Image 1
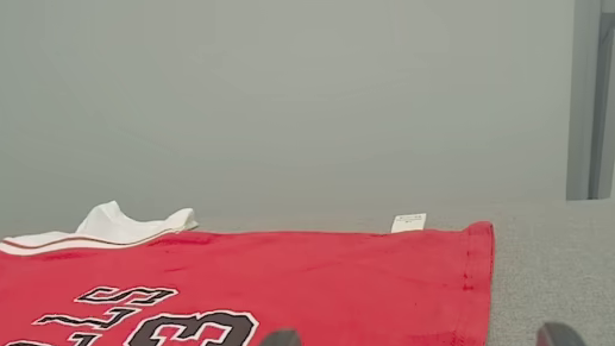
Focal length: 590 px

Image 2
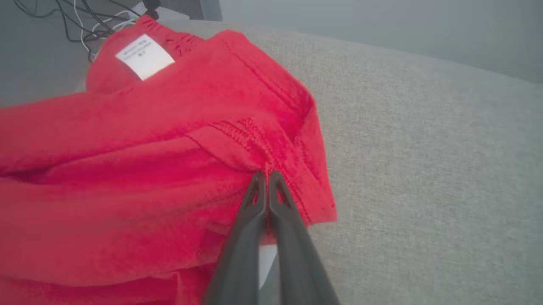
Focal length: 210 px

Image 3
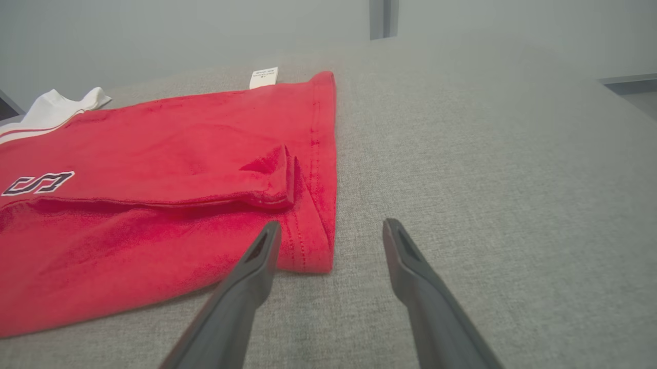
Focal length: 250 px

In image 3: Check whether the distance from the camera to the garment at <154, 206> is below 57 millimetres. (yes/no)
no
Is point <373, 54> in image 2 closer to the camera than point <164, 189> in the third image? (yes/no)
no
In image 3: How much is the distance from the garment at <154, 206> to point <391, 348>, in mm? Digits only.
140
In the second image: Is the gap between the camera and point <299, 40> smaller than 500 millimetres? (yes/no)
yes
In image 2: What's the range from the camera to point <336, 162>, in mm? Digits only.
157
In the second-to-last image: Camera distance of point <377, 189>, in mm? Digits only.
151
